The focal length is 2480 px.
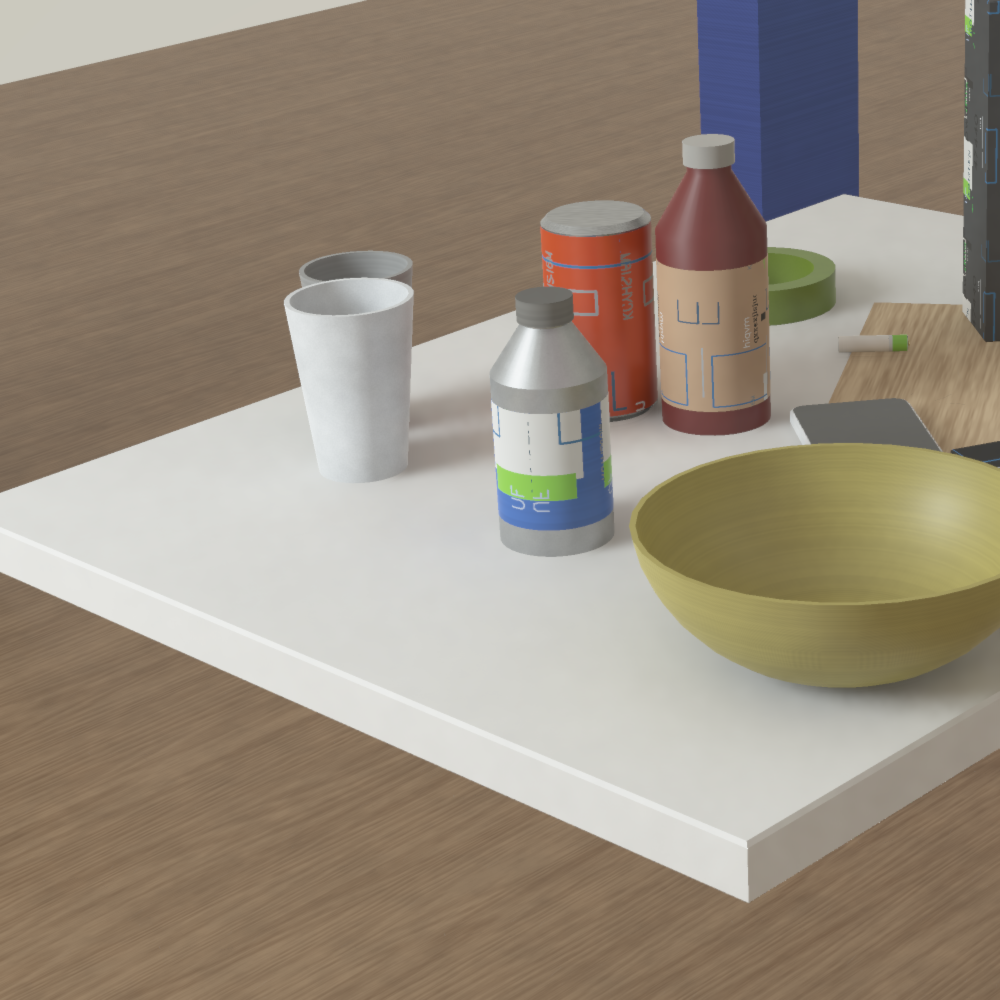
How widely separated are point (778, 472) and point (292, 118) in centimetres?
455.7

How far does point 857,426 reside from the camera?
1.439 metres

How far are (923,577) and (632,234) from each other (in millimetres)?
331

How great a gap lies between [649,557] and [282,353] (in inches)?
118.06

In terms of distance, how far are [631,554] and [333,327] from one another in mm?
218

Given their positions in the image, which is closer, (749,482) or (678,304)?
(749,482)

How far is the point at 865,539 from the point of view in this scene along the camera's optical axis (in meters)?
1.244

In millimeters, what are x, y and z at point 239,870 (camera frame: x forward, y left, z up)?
(2530, 266, -378)

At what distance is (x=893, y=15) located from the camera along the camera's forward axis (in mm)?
6358

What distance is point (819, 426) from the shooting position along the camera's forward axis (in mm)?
1443

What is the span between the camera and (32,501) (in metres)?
1.431

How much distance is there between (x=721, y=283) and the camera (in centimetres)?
142.8

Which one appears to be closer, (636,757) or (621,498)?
(636,757)

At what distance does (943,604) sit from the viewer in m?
1.078

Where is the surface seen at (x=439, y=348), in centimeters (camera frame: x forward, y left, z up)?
(164.7, 4.0, 10.1)

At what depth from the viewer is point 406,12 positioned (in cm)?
679.9

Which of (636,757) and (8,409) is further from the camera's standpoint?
(8,409)

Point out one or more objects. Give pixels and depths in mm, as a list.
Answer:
- battery [873,343]: 1579 mm
- bottle [551,432]: 1284 mm
